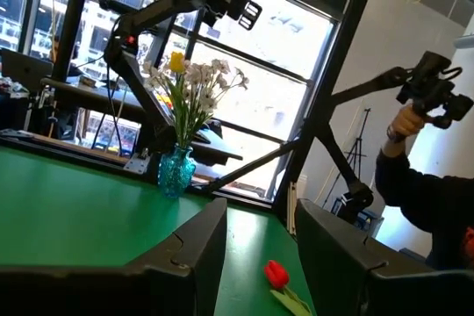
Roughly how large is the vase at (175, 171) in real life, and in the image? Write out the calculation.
Actual span ≈ 13.0 cm
Endpoints: (171, 196), (181, 147)
Span in pixels = √((181 - 171)² + (196 - 147)²) = 50 px
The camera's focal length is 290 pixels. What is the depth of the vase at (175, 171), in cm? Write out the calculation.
Distance from the camera = focal length · actual span / span in pixels = 290 · 13.0 / 50 = 75.4 cm
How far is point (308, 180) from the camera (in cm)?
347.7
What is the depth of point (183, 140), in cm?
71.6
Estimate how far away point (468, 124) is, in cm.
280.9
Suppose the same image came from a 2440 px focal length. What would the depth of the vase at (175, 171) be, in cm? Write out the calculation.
Distance from the camera = focal length · actual span / span in pixels = 2440 · 13.0 / 50 = 634.4 cm
